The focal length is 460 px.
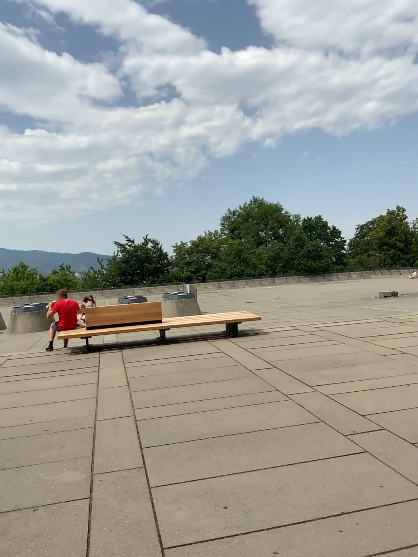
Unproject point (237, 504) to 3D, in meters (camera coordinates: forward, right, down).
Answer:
(2.90, 0.17, 1.43)

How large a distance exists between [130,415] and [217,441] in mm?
1223

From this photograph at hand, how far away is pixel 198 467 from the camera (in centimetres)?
345

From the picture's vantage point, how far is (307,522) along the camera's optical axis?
267cm

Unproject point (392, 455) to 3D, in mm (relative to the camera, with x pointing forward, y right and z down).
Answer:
(3459, 1357, 1327)

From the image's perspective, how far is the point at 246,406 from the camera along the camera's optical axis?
189 inches

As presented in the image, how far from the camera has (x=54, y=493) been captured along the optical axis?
319cm

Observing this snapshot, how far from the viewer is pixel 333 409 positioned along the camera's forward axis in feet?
14.9

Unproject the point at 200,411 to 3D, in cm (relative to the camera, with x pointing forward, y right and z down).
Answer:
(475, -10, 138)

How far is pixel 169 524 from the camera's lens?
274 centimetres

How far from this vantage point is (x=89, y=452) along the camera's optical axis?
3865mm

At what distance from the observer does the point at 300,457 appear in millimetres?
3531

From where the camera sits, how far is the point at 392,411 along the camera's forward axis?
172 inches

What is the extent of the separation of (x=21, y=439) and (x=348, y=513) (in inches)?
115
